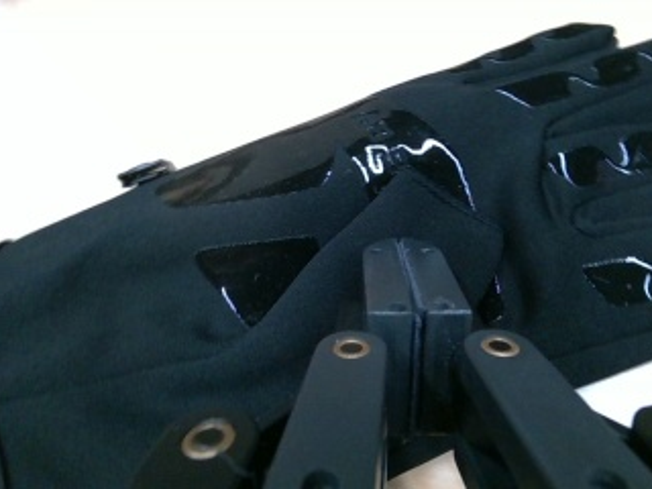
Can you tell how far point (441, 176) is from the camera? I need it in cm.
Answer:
13.4 centimetres
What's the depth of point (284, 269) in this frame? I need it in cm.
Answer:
13.2 centimetres
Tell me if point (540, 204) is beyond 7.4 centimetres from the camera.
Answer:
yes
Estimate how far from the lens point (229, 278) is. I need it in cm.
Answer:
13.2 centimetres
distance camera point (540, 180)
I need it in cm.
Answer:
13.4 centimetres
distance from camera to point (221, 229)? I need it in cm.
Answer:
13.6 centimetres
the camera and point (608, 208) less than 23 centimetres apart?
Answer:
yes
